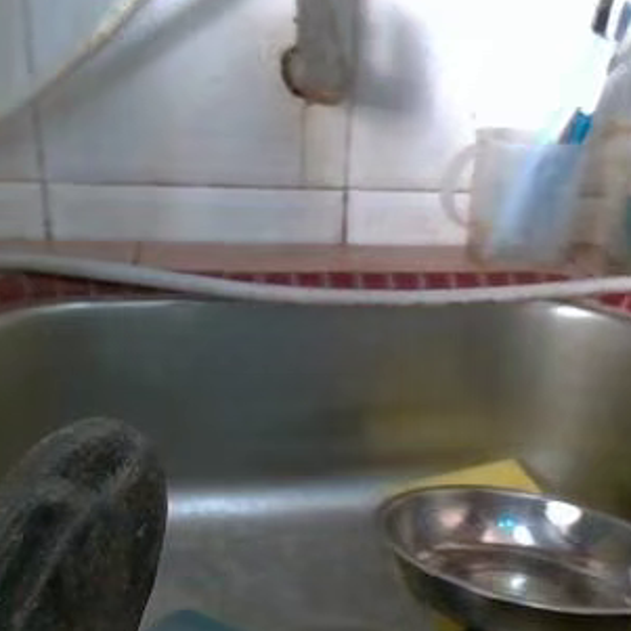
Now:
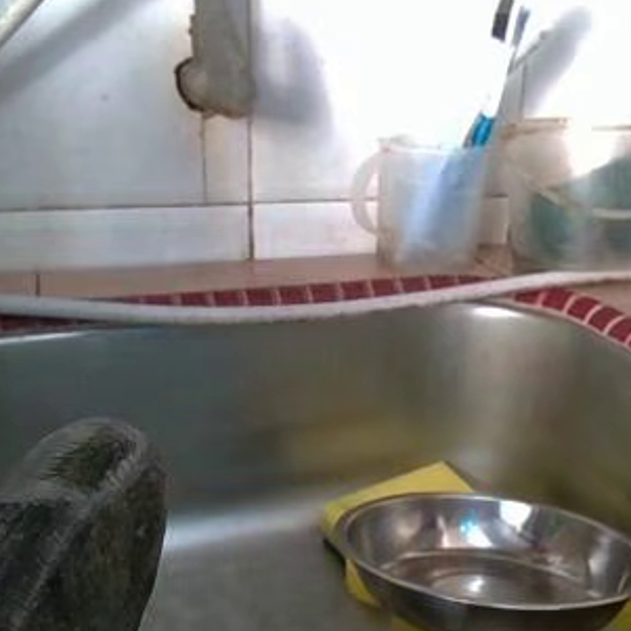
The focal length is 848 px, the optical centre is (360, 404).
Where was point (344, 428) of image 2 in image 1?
[416, 416]
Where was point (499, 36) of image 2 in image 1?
[600, 31]
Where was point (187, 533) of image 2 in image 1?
[256, 502]
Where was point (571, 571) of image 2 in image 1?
[611, 577]
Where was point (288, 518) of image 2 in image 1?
[354, 498]
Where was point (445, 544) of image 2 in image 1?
[487, 538]
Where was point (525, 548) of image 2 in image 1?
[568, 550]
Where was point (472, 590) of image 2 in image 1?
[512, 586]
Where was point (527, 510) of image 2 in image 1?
[575, 513]
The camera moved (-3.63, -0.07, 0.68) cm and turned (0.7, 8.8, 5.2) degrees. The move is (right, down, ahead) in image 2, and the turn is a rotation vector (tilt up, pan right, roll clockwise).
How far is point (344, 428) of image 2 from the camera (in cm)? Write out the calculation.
Match in image 1: (416, 416)
Lens distortion: small
Corrected for the turn = (416, 416) rotated by (-0.7, -8.8, -5.2) degrees = (287, 427)
Disparity in x = 287 - 344 = -57 px
Pixels from centre = 287 - 360 = -73 px
Depth = (focal length * move right - pixels from centre * move ahead) / disparity = (848 * (-3.63) - (-73) * 0.68) / (-57) = (-3078.24 - (-49.64)) / (-57) = -3028.6 / (-57) = 53.1 cm
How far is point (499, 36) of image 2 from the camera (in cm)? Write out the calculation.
Match in image 1: (600, 31)
Lens distortion: small
Corrected for the turn = (600, 31) rotated by (-0.7, -8.8, -5.2) degrees = (431, 40)
Disparity in x = 431 - 499 = -68 px
Pixels from centre = 431 - 360 = 71 px
Depth = (focal length * move right - pixels from centre * move ahead) / disparity = (848 * (-3.63) - 71 * 0.68) / (-68) = (-3078.24 - 48.28) / (-68) = -3126.52 / (-68) = 46.0 cm
